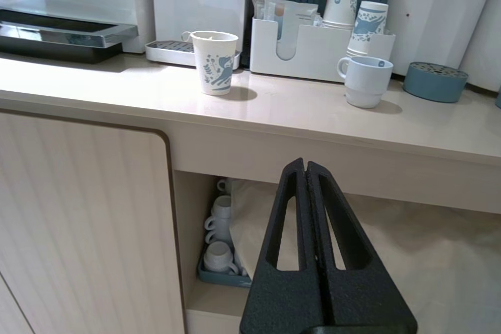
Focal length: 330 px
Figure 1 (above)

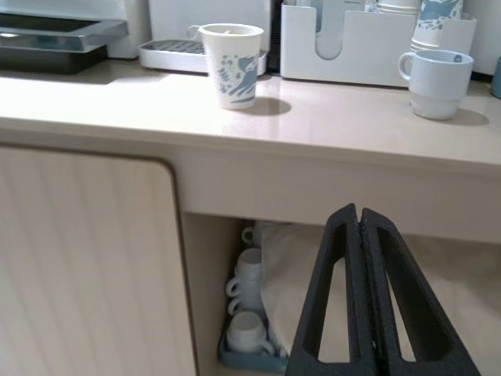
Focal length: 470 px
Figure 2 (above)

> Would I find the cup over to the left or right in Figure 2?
right
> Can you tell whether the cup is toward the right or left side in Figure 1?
right
